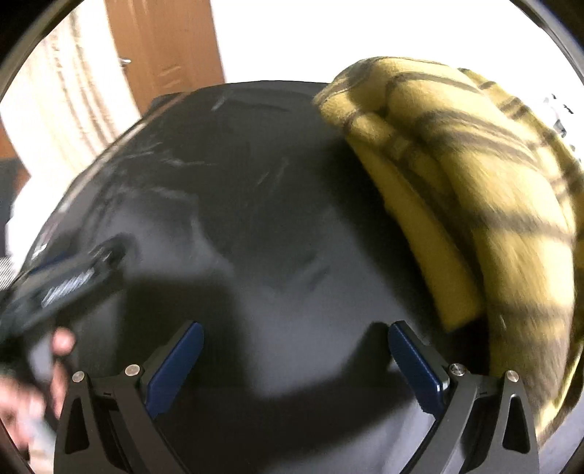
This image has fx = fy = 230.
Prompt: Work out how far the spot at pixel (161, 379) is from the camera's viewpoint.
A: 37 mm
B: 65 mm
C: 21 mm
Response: B

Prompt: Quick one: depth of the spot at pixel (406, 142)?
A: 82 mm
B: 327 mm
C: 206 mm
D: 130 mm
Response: D

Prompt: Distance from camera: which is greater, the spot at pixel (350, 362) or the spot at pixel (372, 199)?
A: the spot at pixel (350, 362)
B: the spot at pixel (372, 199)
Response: B

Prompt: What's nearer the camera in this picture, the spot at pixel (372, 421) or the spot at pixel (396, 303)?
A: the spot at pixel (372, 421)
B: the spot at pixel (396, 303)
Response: A

